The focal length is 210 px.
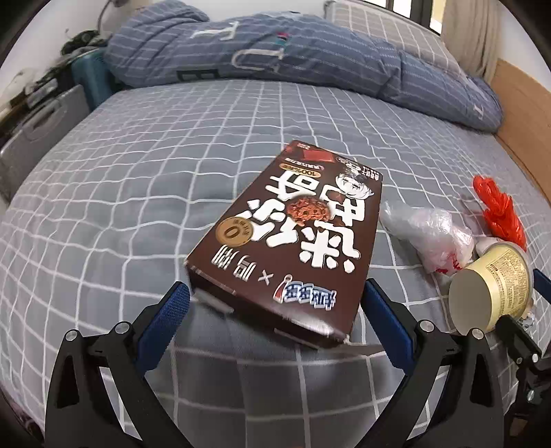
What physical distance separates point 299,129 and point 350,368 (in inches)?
12.11

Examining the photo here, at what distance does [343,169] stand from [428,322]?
0.118 meters

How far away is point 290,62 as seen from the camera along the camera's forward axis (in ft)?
1.615

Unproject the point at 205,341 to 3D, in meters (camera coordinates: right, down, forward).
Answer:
(-0.039, 0.066, 0.105)

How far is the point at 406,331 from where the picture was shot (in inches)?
2.40

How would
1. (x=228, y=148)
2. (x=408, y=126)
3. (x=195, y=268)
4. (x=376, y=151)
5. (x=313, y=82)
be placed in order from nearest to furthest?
(x=195, y=268)
(x=228, y=148)
(x=376, y=151)
(x=408, y=126)
(x=313, y=82)

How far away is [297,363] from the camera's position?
10.2 centimetres

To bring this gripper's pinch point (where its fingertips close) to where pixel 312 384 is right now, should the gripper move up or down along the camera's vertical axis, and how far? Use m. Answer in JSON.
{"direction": "down", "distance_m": 0.054}

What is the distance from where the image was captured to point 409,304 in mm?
133

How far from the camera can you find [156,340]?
0.219 ft

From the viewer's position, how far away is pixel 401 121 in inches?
17.01

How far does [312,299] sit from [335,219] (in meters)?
0.048

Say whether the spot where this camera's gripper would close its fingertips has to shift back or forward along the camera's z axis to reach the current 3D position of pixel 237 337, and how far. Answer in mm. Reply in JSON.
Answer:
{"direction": "back", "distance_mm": 22}

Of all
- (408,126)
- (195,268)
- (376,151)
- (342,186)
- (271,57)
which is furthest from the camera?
(271,57)

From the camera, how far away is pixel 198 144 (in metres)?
0.255

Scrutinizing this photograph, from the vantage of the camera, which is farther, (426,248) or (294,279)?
(426,248)

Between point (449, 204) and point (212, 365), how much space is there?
310 mm

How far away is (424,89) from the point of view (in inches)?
18.77

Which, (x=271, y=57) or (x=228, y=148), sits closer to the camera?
(x=228, y=148)

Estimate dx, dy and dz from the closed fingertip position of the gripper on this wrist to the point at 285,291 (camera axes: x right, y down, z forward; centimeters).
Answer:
(0.5, -0.8, -4.4)

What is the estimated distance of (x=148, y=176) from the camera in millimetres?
204

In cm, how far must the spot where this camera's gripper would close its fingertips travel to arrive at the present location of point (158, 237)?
9.8

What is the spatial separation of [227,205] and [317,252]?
4.21 inches

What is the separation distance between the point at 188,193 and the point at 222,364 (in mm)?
152

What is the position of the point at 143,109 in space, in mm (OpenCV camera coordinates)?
(-326, -294, 395)

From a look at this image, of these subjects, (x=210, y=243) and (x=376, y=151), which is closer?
(x=210, y=243)

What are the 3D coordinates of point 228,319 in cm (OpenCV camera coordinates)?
(-2.7, 5.5, 11.5)
